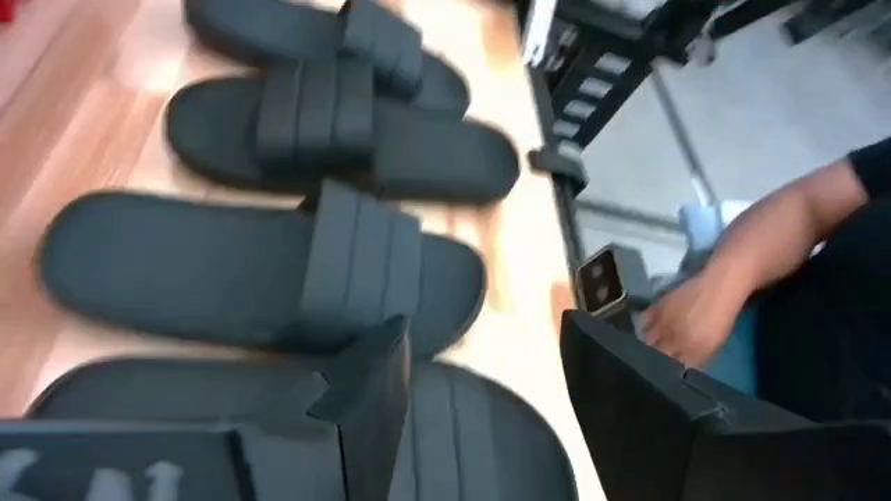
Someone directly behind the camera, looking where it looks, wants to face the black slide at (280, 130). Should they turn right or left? left
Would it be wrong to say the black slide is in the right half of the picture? yes
